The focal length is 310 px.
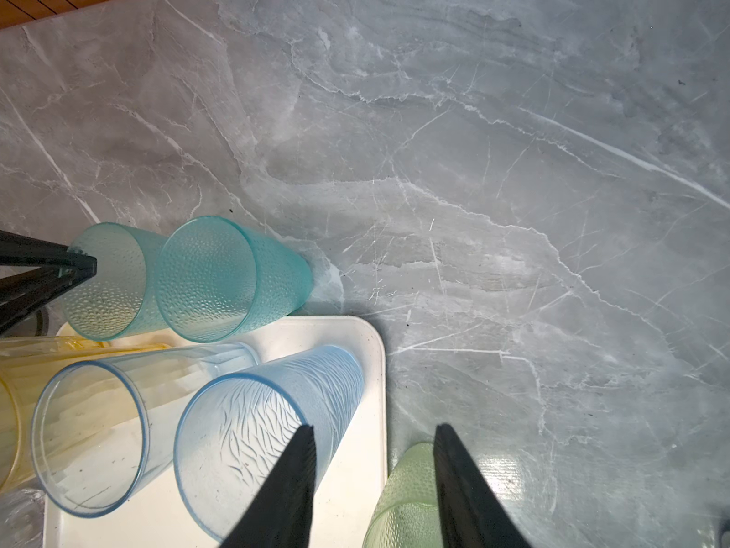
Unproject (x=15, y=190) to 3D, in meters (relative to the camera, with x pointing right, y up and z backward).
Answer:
(-0.447, 0.101, -0.414)

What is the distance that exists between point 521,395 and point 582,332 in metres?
0.072

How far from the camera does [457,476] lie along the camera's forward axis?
0.236 ft

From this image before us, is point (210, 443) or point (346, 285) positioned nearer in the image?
point (210, 443)

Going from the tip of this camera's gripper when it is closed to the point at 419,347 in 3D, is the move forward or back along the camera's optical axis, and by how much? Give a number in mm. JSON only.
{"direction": "forward", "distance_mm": 192}

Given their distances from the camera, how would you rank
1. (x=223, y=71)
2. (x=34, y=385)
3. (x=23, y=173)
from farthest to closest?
(x=23, y=173) > (x=223, y=71) > (x=34, y=385)

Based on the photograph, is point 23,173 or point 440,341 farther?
point 23,173

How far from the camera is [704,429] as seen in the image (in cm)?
23.3

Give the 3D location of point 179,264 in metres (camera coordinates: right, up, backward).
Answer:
(-0.126, 0.006, -0.216)

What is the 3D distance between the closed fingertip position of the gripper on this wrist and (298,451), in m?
0.024

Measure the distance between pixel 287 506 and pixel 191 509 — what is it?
0.146m

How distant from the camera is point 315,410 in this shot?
17.3 cm

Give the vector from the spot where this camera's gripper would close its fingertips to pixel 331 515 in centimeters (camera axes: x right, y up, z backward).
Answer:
(-3.5, -16.6, -20.3)

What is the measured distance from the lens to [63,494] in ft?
0.649

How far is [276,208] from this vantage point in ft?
1.075

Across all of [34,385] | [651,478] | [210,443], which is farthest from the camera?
[651,478]

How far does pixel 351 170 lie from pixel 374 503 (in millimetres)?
297

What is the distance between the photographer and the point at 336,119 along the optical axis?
31.6 cm

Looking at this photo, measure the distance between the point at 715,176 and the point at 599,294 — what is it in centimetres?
12.8

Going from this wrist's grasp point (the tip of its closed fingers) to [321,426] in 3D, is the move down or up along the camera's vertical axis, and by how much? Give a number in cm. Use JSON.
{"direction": "down", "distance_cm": 3.0}

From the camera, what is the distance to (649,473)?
9.49 inches

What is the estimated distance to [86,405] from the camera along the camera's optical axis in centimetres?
22.2

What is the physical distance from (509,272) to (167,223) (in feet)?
1.206

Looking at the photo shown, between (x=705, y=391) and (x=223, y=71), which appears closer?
(x=705, y=391)

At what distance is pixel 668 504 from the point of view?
23.7cm

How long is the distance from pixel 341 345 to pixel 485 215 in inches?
7.01

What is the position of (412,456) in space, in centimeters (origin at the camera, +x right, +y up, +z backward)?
(3.9, -13.9, -25.3)
